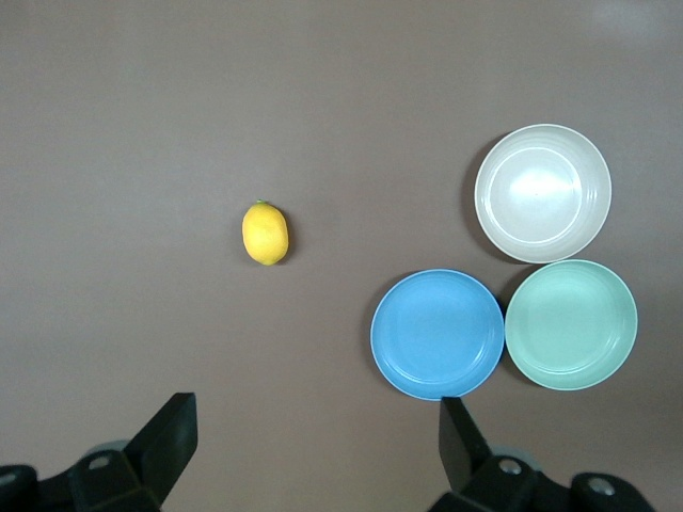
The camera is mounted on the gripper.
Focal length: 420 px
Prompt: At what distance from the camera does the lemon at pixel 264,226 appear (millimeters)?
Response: about 560 millimeters

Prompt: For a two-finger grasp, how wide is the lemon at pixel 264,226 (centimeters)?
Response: about 5.9 centimeters

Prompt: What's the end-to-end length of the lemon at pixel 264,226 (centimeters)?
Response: about 9.0 centimeters

